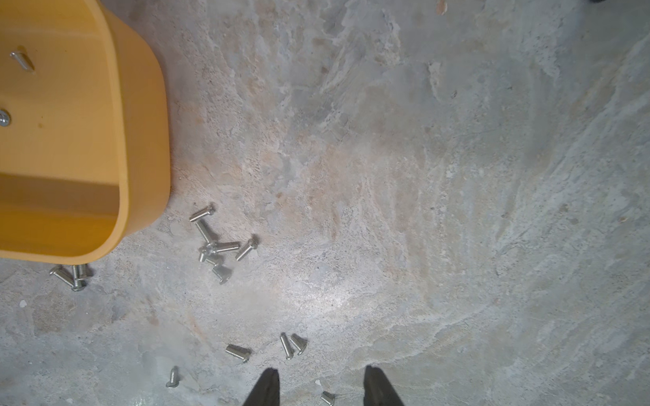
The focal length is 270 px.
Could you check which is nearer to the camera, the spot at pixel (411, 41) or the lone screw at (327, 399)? the spot at pixel (411, 41)
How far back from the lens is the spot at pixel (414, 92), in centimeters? roughly 20.6 cm
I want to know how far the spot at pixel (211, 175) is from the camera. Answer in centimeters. roughly 22.7 cm
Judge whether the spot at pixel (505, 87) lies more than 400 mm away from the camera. no
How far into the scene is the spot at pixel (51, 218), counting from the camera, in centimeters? roughly 23.6 cm
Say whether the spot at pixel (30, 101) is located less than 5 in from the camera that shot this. no
